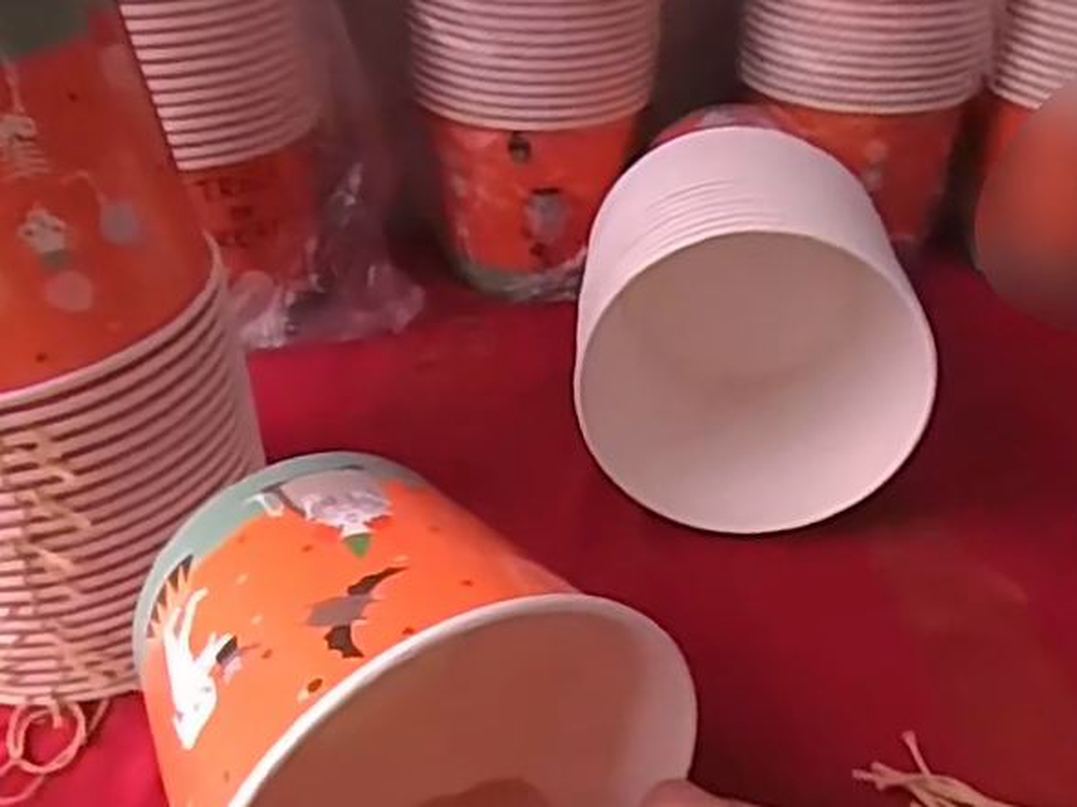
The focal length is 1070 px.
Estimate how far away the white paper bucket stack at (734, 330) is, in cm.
54.6
